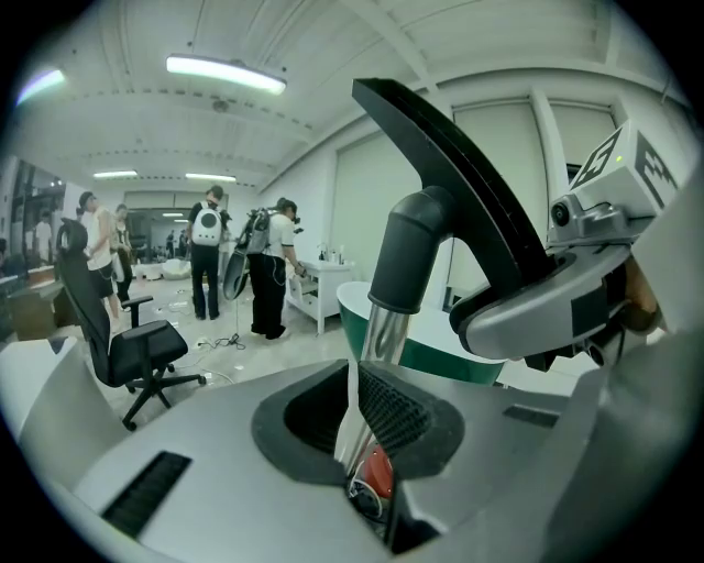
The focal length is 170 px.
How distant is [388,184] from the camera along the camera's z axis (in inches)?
69.54

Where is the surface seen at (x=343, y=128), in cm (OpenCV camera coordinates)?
(-15.5, -222.2, 195.4)

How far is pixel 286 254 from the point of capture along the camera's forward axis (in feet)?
4.967

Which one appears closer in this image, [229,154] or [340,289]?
[340,289]

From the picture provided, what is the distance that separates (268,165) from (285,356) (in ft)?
13.823

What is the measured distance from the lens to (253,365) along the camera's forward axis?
45.43 inches

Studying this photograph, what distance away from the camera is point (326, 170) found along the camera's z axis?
2.296 m

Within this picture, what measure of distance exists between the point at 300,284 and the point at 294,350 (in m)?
0.644

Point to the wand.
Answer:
(381, 330)

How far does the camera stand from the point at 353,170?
211.8cm

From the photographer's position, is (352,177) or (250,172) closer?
(352,177)

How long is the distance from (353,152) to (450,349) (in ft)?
8.687

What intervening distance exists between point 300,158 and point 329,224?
1.756 m

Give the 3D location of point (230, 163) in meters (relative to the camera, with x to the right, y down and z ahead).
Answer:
(-2.732, -2.551, 2.726)

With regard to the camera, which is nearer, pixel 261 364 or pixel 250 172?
pixel 261 364

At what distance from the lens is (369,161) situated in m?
1.928

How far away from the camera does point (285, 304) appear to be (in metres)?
2.435

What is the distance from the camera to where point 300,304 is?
2032 mm
